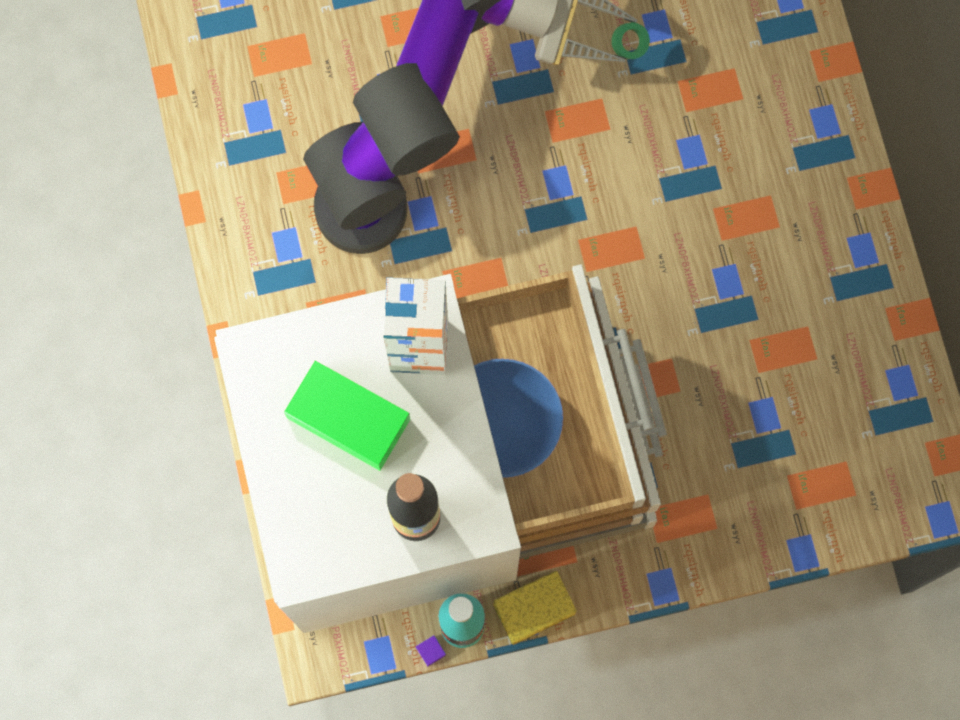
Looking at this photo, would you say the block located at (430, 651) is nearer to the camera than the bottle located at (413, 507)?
Nope.

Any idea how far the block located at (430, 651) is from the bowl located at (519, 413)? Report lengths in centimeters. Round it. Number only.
39

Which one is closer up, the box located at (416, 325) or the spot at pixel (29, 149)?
box located at (416, 325)

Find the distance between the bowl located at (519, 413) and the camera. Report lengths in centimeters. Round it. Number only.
255

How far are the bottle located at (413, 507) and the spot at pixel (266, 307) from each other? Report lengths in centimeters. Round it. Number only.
68

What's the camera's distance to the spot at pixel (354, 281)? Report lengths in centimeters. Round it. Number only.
286

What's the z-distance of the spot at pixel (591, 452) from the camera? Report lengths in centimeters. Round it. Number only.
254

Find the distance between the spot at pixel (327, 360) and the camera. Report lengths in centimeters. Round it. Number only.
249

